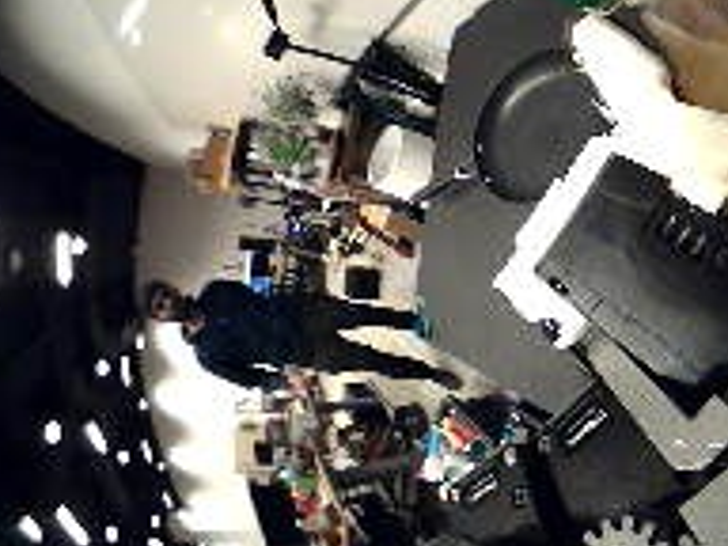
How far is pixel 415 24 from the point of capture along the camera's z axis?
718mm

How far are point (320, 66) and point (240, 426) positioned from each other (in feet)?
21.72

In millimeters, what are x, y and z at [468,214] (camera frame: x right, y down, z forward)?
(209, -118, 565)

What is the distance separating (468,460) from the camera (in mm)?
1303

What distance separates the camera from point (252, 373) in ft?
4.69

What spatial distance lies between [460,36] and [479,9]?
96mm

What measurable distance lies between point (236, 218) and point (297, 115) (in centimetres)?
488.5

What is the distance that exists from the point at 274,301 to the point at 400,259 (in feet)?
5.02

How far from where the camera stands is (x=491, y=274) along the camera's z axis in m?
0.50

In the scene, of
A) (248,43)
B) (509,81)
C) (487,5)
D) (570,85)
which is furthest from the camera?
(248,43)

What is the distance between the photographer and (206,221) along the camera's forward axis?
539.0cm

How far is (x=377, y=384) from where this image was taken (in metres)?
3.10

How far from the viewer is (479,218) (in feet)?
1.75

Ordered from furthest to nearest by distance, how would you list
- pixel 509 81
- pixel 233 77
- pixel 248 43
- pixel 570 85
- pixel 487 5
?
pixel 233 77
pixel 248 43
pixel 487 5
pixel 509 81
pixel 570 85

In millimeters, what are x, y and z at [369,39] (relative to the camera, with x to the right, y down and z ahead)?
(-33, -804, 848)

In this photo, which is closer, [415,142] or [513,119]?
[513,119]

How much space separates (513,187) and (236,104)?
1842 mm

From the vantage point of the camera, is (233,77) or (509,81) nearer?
(509,81)

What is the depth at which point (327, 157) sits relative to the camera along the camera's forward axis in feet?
4.38

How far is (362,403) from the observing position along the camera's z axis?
9.557 feet

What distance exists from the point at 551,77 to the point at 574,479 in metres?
0.65

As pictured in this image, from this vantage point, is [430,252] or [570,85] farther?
[430,252]

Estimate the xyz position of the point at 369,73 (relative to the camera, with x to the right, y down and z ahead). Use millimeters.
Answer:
(-18, -666, 871)
